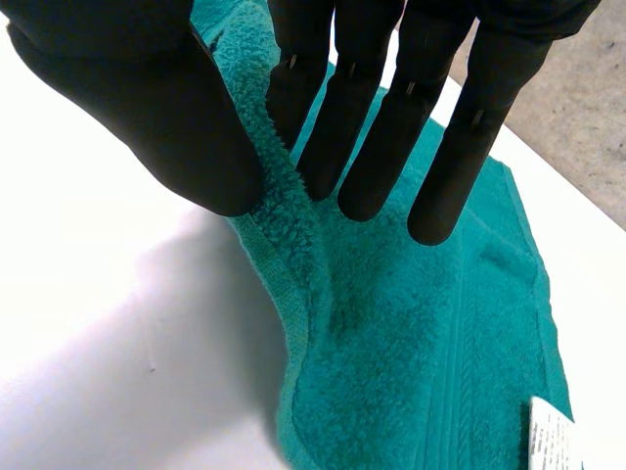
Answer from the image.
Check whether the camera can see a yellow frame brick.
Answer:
No.
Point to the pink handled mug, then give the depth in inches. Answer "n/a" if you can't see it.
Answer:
n/a
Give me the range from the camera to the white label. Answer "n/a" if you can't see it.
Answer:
6.6 in.
